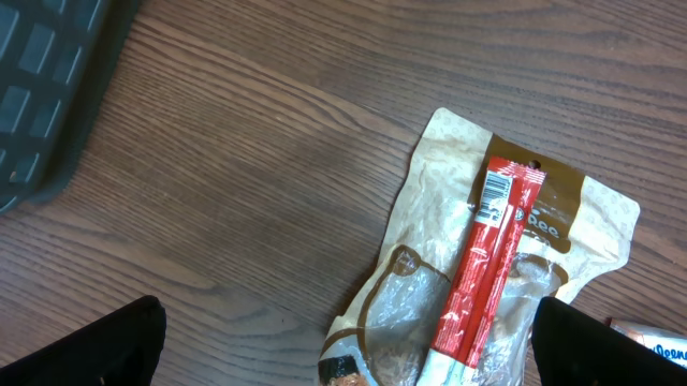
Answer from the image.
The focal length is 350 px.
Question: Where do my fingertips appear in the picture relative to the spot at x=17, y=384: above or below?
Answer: above

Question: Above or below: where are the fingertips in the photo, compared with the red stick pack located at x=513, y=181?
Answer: below

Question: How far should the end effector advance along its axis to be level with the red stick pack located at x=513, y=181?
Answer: about 12.3 cm

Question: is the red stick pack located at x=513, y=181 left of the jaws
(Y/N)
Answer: N

